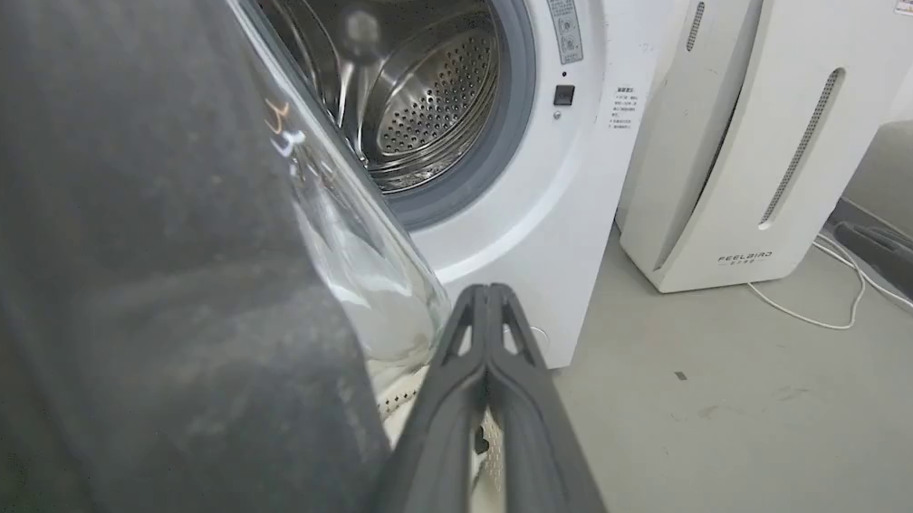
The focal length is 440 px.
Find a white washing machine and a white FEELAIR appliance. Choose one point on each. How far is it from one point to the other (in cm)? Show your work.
White washing machine: at (546, 191), depth: about 56.0 cm
White FEELAIR appliance: at (736, 138), depth: about 76.0 cm
Offset in the image plane: about 38.0 cm
Depth offset = 76.0 - 56.0 = 20.0 cm
Straight-line distance = sqrt(offset in the image plane^2 + depth offset^2) = sqrt(38.0^2 + 20.0^2) = 42.9 cm
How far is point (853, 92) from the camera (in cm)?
74.1
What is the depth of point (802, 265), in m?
1.159
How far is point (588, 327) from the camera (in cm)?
90.4
